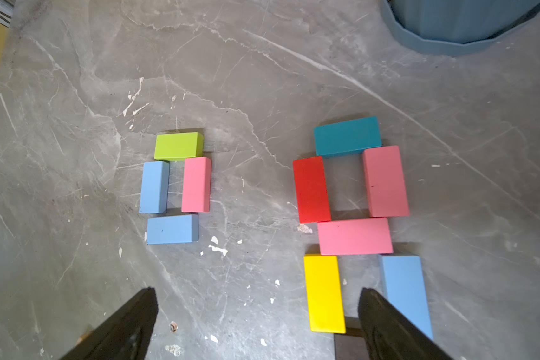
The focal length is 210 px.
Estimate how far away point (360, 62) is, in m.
0.233
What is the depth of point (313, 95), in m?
0.240
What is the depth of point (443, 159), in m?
0.197
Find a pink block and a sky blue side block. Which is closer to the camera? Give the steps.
Pink block: at (353, 237), depth ≈ 19.3 cm
Sky blue side block: at (154, 185), depth ≈ 26.1 cm
Compare the depths: 19.3 < 26.1
Answer: pink block
